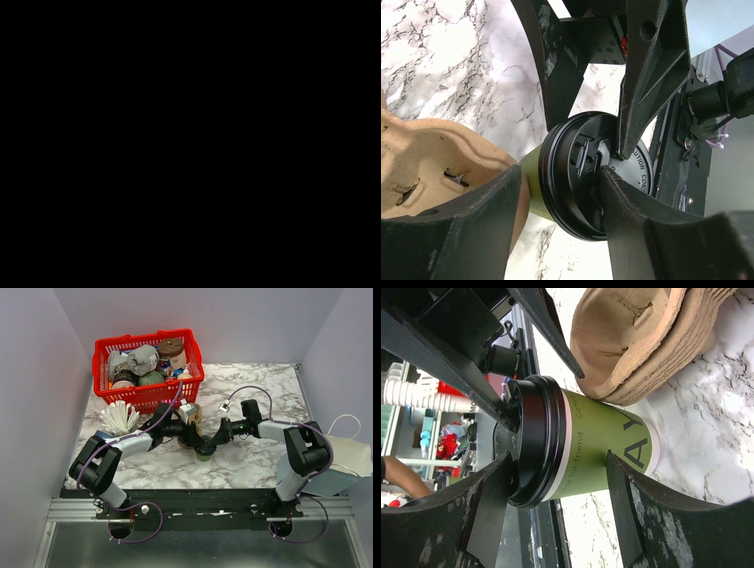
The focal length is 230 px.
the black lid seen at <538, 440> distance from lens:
12.7 cm.
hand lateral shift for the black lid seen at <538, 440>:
1.1 cm left.
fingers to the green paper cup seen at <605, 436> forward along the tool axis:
1.2 cm.
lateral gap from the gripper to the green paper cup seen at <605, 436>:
3.0 cm right.
